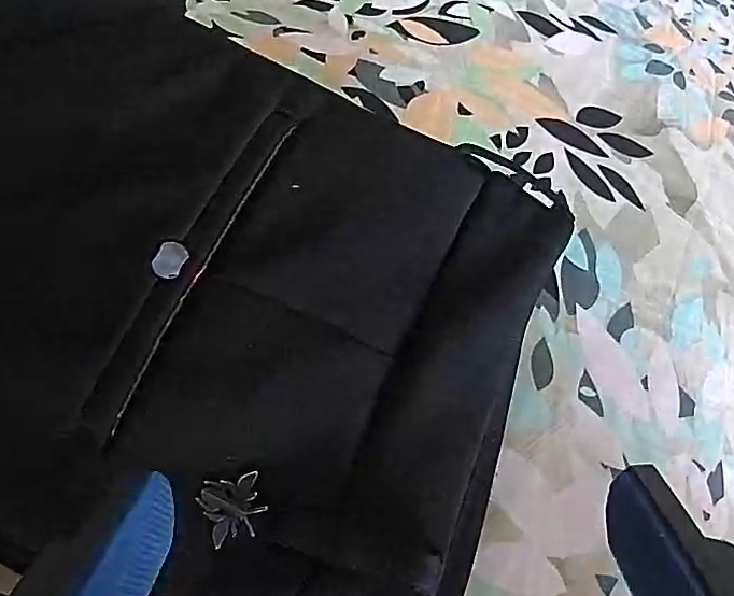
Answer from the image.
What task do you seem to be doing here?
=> Handling or folding a black cloth item
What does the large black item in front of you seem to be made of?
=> It seems to be made of black fabric.
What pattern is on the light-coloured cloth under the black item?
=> A colourful leaf print
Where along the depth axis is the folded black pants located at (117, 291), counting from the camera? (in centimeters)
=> 19.1 cm
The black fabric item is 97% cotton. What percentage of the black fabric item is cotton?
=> 97%
